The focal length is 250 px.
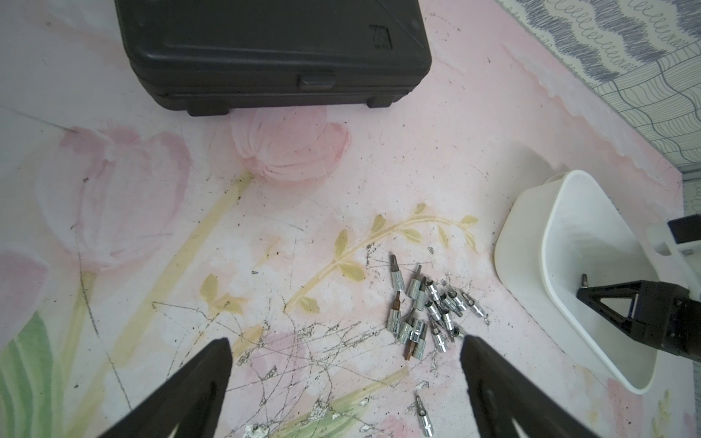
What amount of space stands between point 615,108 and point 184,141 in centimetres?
78.5

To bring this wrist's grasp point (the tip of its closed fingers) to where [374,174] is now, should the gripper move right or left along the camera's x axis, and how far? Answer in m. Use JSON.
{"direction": "right", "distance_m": 0.029}

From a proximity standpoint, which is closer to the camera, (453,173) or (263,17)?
(263,17)

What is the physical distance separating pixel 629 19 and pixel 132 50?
645 millimetres

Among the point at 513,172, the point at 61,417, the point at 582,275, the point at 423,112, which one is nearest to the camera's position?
the point at 61,417

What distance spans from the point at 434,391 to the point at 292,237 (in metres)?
0.209

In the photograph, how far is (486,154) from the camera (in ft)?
1.078

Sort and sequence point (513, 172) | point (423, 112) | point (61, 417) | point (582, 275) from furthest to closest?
point (582, 275)
point (513, 172)
point (423, 112)
point (61, 417)

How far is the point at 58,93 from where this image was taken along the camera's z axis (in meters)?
0.169

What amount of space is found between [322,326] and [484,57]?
398 mm

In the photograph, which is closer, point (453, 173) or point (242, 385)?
point (242, 385)

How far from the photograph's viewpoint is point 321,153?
239 millimetres

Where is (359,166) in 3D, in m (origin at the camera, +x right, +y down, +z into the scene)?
(0.014, -0.045, 0.253)

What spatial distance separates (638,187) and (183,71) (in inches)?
29.74

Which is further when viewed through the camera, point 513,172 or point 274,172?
point 513,172

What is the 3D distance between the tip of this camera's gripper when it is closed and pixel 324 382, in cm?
14.8

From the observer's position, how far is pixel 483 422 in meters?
0.083

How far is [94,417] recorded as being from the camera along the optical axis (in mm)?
156

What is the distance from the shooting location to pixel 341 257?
0.766 ft

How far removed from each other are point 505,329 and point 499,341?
0.056 ft

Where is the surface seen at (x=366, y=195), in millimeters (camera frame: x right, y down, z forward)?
(21, -18, 252)

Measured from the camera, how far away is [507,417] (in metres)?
0.077

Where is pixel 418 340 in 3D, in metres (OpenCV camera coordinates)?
(0.072, 0.118, 0.244)

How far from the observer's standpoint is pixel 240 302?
19.6 cm

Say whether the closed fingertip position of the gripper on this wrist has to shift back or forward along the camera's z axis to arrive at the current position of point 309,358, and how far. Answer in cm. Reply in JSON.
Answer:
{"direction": "forward", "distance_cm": 11.6}

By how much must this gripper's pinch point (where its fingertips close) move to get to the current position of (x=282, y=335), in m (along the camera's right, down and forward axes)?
(-0.053, 0.045, 0.110)

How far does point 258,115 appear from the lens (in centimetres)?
22.0
